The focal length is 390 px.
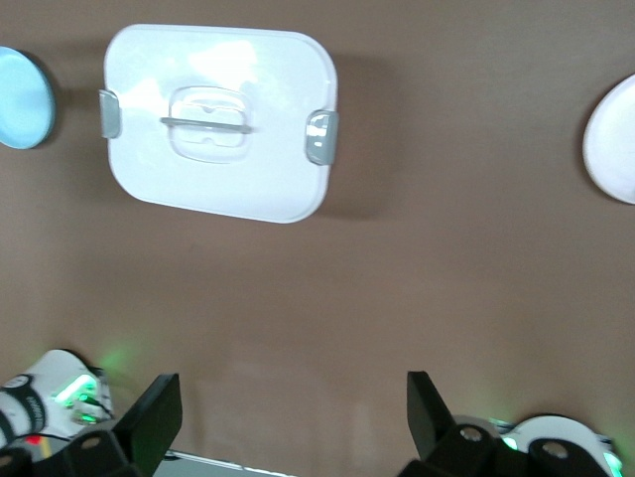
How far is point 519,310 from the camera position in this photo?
626 mm

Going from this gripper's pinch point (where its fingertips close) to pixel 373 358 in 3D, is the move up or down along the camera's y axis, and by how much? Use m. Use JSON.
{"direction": "down", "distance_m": 0.159}

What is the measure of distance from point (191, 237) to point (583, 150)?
66.6 centimetres

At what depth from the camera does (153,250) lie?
0.775 m

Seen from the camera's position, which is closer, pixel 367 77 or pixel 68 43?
pixel 367 77

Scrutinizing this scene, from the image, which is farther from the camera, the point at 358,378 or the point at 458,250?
the point at 358,378

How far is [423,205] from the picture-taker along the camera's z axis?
621 mm

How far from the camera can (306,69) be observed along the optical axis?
463mm

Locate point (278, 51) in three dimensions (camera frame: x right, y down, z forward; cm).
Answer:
(-5.1, -23.1, 46.8)

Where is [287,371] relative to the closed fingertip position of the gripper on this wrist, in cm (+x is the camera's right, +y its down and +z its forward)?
(-5.4, 20.2, 60.4)

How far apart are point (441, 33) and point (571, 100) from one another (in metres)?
0.207

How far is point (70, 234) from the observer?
817 mm

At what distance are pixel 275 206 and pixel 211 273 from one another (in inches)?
11.81

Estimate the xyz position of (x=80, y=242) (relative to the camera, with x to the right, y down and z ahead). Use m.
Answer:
(-0.513, 0.006, 0.817)

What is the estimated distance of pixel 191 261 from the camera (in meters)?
0.758

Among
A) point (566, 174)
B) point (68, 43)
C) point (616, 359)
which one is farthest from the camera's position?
point (68, 43)

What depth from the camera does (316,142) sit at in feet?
1.575

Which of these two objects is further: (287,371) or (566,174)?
(287,371)

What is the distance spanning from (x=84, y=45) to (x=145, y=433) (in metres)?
0.804

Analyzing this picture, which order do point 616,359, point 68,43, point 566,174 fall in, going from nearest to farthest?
1. point 566,174
2. point 616,359
3. point 68,43

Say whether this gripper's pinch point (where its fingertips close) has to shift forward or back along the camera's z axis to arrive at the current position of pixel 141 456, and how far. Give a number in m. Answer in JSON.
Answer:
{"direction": "back", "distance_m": 0.048}

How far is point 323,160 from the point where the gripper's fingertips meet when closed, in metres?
0.359

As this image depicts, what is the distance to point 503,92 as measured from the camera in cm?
55.4

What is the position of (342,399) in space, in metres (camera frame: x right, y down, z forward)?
(0.045, 0.314, 0.753)

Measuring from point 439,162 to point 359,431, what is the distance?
0.541 m

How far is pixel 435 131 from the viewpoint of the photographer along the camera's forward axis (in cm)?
58.9

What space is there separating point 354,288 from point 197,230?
31.8 centimetres
